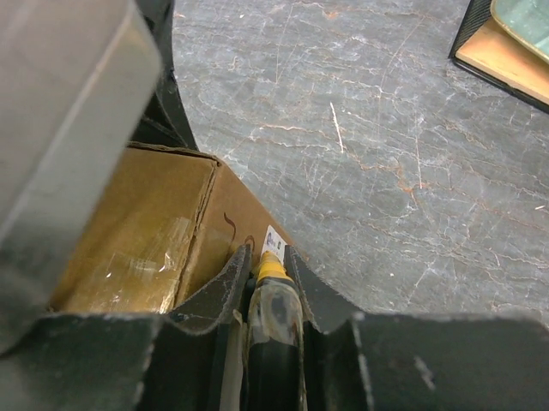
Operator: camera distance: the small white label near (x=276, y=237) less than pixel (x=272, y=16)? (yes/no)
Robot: Yes
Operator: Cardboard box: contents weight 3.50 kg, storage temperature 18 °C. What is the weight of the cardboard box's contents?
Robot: The contents of the cardboard box weigh 3.50 kg.
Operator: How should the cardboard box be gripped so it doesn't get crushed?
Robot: Gently, with light pressure.
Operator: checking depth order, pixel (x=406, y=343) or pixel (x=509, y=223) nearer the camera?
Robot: Pixel (x=406, y=343)
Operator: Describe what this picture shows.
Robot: A close view from a gripper shows a brown cardboard box with clear tape on a grey, marble-patterned surface, a yellow-tipped object between the dark jaws, and part of a pale green item in the top right corner.
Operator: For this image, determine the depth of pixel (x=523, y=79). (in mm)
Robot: 333 millimetres
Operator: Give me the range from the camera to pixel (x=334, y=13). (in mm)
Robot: 434 millimetres
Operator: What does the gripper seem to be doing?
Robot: It seems to be holding a yellow-tipped object up against the side of a cardboard box.
